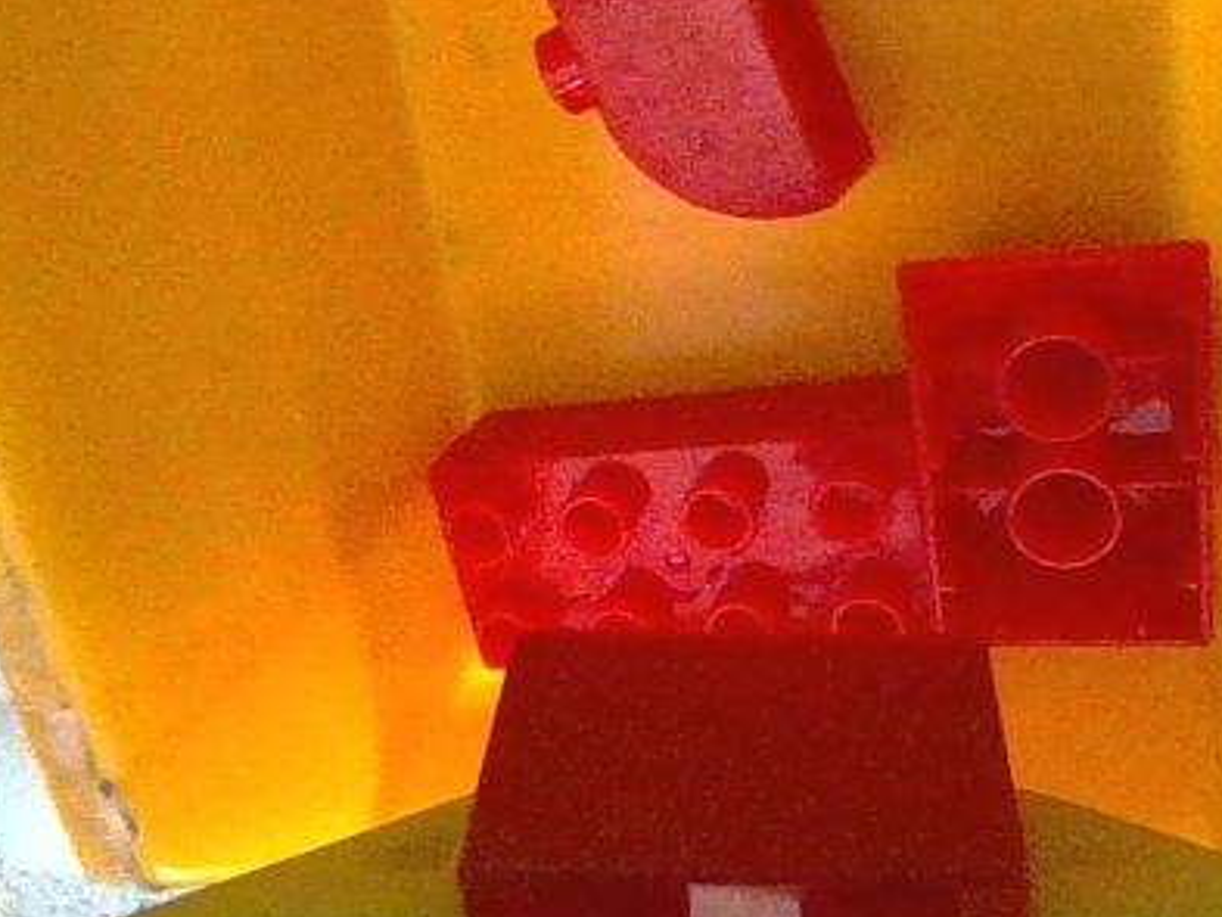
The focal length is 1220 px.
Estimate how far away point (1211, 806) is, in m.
0.129
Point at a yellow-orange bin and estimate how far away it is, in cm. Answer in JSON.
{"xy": [110, 265], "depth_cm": 11.1}
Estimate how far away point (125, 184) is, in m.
0.113
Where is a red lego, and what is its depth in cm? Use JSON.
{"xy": [744, 791], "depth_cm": 7.4}
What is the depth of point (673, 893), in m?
0.070
